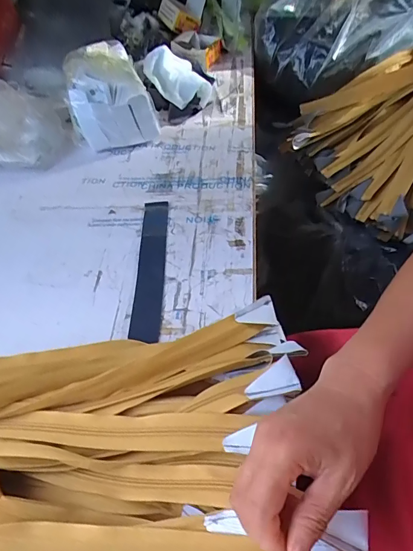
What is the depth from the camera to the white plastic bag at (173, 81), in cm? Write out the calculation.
Edges: (149, 52), (204, 108)
Physical span across the view ≈ 15.4 cm
Span in pixels = sqrt((204 - 149)^2 + (108 - 52)^2) = 78 px
Focal length ≈ 390 px
Depth = focal length * physical span / span in pixels = 390 * 15.4 / 78 = 77.0 cm
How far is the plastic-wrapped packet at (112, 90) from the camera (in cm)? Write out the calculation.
Edges: (90, 44), (124, 148)
Physical span across the view ≈ 19.8 cm
Span in pixels = sqrt((124 - 90)^2 + (148 - 44)^2) = 109 px
Depth = focal length * physical span / span in pixels = 390 * 19.8 / 109 = 70.8 cm
